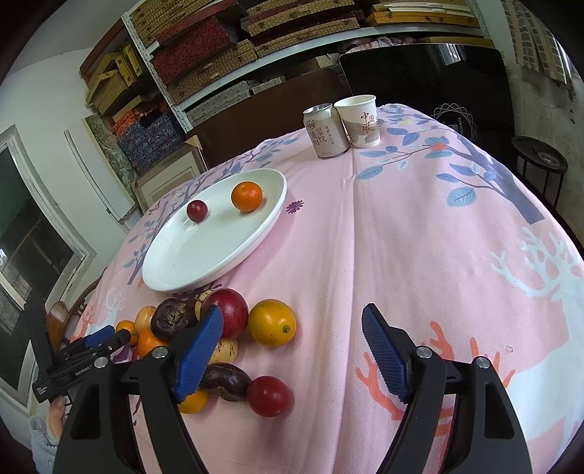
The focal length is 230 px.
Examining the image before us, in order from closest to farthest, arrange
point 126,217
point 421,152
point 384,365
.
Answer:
point 384,365 → point 421,152 → point 126,217

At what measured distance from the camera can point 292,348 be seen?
16.1cm

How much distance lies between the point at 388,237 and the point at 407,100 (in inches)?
39.53

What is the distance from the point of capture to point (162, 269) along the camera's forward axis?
12.03 inches

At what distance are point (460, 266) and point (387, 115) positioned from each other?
1.351 ft

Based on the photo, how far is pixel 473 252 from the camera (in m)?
0.14

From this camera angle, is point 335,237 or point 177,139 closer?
point 335,237

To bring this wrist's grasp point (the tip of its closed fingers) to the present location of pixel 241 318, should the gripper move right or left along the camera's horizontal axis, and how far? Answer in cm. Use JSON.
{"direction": "left", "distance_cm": 3.9}

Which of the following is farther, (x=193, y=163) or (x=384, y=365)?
(x=193, y=163)

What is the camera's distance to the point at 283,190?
0.27m

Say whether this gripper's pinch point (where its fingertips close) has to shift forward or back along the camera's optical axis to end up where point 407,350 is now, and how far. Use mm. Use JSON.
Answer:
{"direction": "back", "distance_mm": 58}

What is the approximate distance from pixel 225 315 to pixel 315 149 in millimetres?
334

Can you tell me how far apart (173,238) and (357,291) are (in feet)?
1.10

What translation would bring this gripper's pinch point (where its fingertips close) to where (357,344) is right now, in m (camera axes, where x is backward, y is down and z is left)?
(-0.013, 0.030, -0.044)

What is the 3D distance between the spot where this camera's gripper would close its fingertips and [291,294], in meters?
0.07

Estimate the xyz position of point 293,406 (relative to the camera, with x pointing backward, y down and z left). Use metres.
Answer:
(-0.126, 0.107, 0.000)

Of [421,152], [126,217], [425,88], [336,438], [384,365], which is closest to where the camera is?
[384,365]

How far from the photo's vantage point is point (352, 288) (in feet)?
0.58

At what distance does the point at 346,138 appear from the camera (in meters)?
0.36

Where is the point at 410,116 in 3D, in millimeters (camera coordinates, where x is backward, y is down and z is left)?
(-362, -277, -244)

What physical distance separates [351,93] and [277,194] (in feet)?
2.85

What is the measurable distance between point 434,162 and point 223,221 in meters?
0.31

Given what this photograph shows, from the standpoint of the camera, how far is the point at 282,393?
123 millimetres

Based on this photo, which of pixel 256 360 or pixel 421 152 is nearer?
pixel 256 360

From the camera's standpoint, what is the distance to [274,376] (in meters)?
0.15

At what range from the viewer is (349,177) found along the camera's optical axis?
0.971 ft

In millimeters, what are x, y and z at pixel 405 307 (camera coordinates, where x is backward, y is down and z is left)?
(-143, 42, -80)
